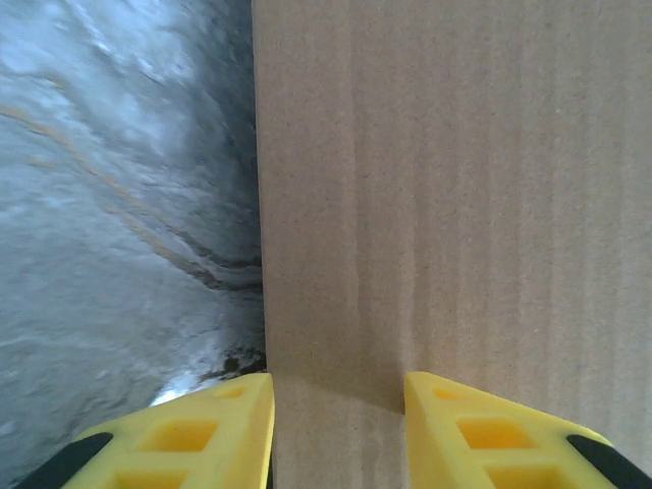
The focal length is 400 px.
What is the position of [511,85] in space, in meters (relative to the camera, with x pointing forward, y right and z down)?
(0.091, 0.042, -0.037)

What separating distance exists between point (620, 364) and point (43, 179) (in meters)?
0.14

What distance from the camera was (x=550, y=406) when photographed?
101mm

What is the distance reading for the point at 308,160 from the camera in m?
0.09

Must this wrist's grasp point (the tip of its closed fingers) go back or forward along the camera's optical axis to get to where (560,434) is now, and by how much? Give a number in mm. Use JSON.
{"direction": "back", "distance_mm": 31}

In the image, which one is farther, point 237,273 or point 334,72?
point 237,273

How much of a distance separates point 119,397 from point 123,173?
50 mm

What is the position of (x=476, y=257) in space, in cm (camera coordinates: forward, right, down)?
(9.5, 3.5, 0.3)

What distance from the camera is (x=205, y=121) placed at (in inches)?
4.13

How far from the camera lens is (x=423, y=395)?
76 mm

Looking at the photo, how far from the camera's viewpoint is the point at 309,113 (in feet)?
0.29

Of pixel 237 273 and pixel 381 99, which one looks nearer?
pixel 381 99

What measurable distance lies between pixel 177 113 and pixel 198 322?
5.3 cm

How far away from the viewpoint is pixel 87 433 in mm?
64

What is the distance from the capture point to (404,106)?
0.09 m

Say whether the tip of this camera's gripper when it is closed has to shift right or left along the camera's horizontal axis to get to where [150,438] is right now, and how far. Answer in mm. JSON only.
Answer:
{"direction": "left", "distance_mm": 31}

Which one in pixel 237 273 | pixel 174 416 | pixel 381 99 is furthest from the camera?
pixel 237 273

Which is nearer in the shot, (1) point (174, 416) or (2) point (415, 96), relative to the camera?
(1) point (174, 416)

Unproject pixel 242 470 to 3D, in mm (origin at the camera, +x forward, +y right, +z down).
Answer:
(66, -15, 38)

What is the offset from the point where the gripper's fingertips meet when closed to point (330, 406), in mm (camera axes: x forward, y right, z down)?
(2, -1, 4)

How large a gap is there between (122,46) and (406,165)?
69 mm

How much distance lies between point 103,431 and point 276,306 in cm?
4.0

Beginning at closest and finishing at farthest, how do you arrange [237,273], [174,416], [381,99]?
[174,416]
[381,99]
[237,273]

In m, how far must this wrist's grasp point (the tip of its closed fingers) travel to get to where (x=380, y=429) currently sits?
0.01

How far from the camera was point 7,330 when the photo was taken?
71mm

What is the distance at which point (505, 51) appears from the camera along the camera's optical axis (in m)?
0.09

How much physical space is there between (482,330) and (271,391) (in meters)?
0.05
